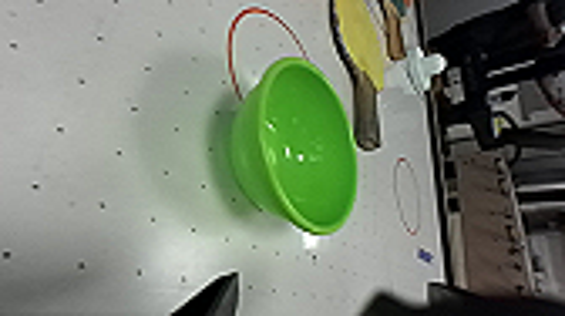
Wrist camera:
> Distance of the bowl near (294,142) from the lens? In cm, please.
approx. 24.3 cm
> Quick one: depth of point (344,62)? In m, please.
approx. 0.393 m
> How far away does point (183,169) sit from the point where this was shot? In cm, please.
approx. 17.6 cm
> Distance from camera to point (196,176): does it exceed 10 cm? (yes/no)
yes
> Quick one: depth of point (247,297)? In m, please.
approx. 0.197 m
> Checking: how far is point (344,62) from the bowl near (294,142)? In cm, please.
approx. 20.0 cm
